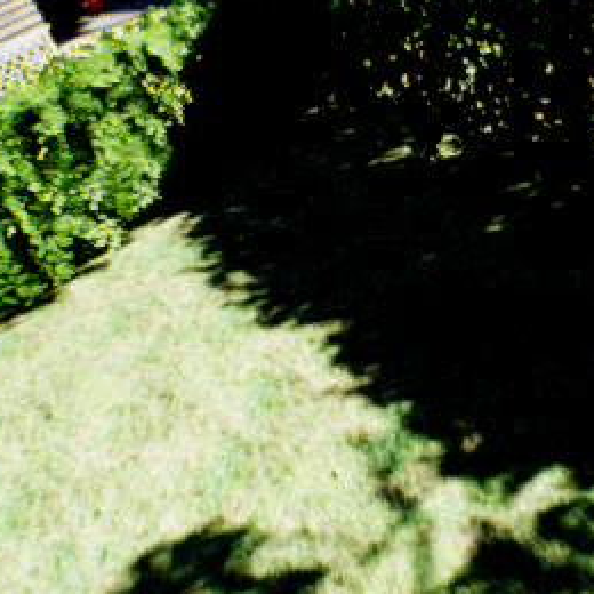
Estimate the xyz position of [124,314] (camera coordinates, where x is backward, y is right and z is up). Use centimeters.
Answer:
(-861, -185, -15)

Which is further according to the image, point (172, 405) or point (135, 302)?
point (135, 302)

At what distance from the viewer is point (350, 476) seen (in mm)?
5567

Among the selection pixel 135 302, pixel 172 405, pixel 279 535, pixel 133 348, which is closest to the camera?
pixel 279 535

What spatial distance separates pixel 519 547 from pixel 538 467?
24.0 inches

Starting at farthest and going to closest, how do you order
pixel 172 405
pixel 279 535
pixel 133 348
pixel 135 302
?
pixel 135 302 → pixel 133 348 → pixel 172 405 → pixel 279 535

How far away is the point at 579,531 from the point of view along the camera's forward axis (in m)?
4.52

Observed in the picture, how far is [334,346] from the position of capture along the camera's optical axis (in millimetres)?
6812

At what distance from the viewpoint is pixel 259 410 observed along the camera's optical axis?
21.4ft

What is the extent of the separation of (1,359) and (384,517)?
5312 millimetres

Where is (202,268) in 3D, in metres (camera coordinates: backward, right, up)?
(-8.81, -1.04, 0.37)

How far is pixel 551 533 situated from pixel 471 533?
0.52m

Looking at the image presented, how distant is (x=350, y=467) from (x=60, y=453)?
2.86 meters

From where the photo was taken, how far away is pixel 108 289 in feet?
30.2

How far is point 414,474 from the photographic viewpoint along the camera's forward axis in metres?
5.35

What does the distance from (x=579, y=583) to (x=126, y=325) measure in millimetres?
5563

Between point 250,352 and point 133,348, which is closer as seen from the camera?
point 250,352

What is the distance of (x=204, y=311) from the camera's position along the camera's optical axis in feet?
26.4

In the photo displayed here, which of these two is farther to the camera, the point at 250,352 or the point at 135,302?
the point at 135,302

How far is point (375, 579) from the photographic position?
15.9 ft

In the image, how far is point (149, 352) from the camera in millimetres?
7815

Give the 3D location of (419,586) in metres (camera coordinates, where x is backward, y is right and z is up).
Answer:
(-4.69, 0.80, -1.79)

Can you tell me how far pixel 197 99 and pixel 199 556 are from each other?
6.43 meters
